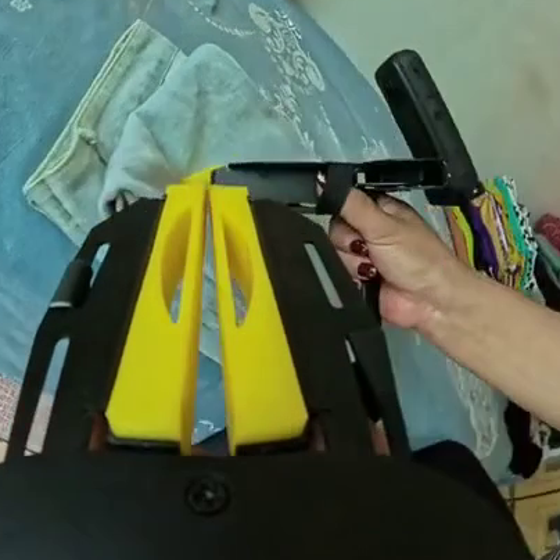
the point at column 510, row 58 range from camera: 1059 millimeters
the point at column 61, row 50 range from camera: 288 millimeters
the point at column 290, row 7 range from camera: 872 millimeters
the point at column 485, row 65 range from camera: 1087 millimeters
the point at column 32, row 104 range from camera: 253 millimeters
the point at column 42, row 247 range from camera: 251 millimeters
